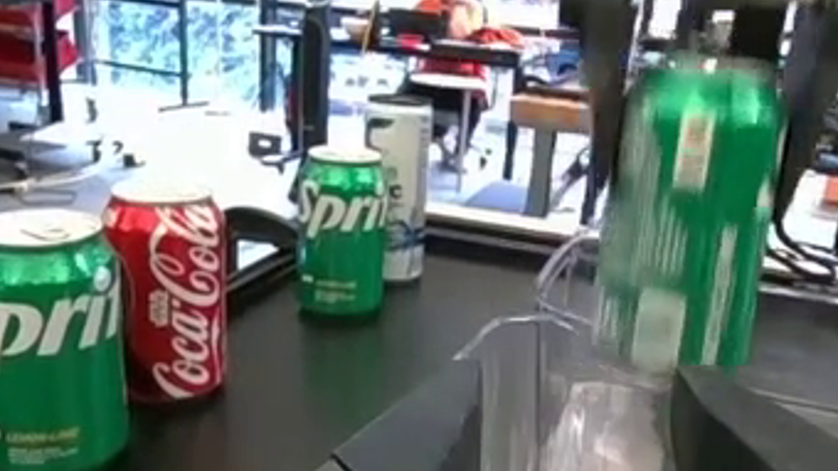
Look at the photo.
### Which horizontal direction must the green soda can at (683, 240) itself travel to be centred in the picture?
left

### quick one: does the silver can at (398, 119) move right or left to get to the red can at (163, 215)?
left

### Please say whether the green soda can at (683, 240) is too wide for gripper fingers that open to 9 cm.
No

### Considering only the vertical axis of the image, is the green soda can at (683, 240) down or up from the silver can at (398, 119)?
down

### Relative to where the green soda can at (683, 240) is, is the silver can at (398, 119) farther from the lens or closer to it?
farther

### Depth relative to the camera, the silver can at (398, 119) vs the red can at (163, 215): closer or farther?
farther

